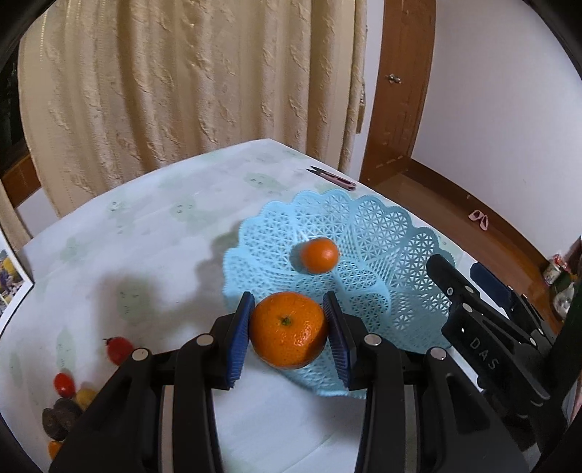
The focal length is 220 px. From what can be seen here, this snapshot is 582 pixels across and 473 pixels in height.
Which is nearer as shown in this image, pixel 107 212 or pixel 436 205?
pixel 107 212

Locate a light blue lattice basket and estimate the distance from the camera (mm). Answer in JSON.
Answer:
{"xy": [381, 233], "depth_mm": 243}

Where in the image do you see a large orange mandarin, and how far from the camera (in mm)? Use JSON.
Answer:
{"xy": [287, 328], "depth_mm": 91}

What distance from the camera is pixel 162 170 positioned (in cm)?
36.8

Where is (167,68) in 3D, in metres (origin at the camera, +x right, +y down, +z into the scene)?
(-0.337, -0.474, 0.415)

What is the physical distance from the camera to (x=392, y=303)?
0.674 ft

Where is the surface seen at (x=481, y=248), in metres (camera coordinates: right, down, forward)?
(1.603, 0.072, 1.348)

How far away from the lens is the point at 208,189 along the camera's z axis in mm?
344

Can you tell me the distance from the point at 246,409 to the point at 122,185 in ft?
1.339

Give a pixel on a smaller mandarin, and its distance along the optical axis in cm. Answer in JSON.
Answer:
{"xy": [319, 255], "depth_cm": 21.3}

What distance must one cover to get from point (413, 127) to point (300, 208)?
2.119m

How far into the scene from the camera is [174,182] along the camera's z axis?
14.18 inches

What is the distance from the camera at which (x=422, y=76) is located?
1295 millimetres

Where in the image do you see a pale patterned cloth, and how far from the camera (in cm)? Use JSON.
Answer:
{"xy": [146, 236], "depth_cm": 26.4}

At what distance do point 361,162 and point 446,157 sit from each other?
3.708 ft

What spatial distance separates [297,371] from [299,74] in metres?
0.809

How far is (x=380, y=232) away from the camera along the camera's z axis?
0.244 meters

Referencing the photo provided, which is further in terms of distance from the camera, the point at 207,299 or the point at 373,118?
the point at 373,118

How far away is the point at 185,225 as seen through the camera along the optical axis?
28.2 centimetres

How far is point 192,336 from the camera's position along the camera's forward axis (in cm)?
17.7

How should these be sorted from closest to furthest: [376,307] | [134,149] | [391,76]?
[376,307], [134,149], [391,76]
